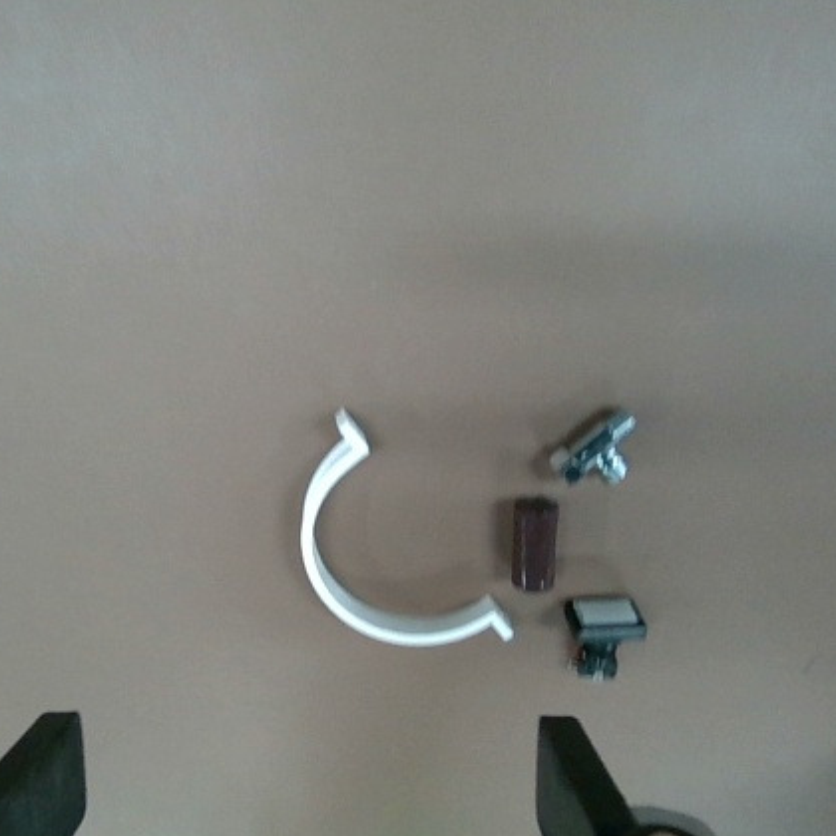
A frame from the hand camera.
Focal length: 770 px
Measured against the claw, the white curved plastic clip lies right.
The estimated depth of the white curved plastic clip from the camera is 54.6 centimetres.
